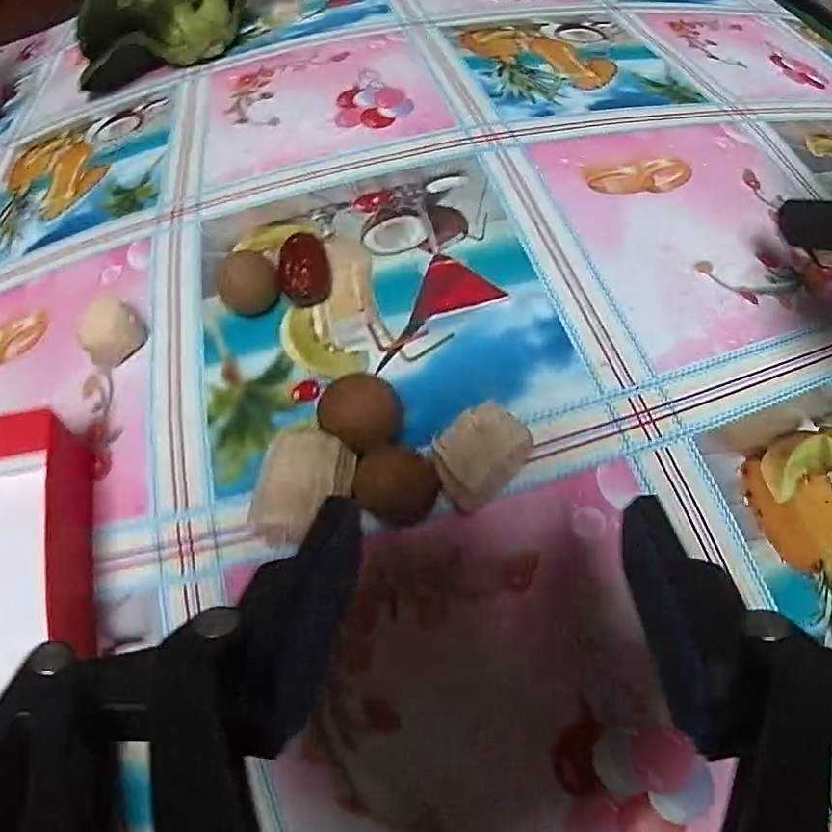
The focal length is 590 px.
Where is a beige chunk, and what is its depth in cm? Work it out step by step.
Pixel: (485, 447)
Edges: (445, 488), (515, 418)
Span in the image = sqrt((515 - 445)^2 + (488 - 418)^2) = 99 px
Real span ≈ 2.5 cm
Distance = focal length * real span / span in the image = 590 * 2.5 / 99 = 14.9 cm
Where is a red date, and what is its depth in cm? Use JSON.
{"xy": [303, 268], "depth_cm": 18.9}
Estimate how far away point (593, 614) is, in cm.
14.3
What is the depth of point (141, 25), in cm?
27.1
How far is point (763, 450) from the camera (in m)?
0.17
